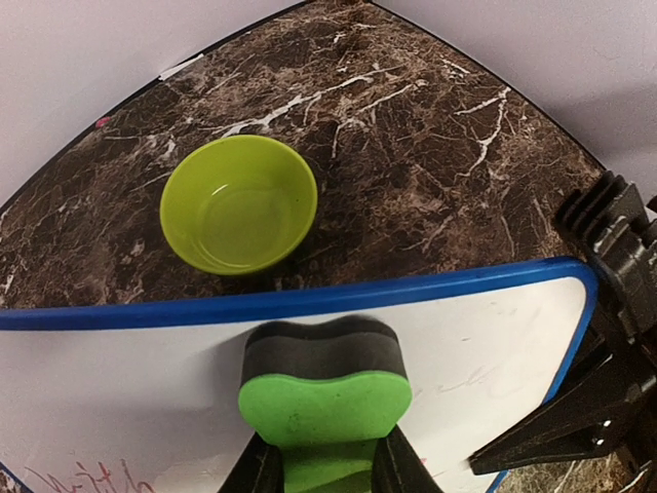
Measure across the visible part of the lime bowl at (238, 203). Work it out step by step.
Real size ≈ 11.4 cm
Edges: (167, 241), (310, 169)
Size in pixels = √((310 - 167)² + (241 - 169)²) = 160 px
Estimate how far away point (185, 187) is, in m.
0.26
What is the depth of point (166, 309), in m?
0.08
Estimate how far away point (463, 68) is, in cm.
38.9
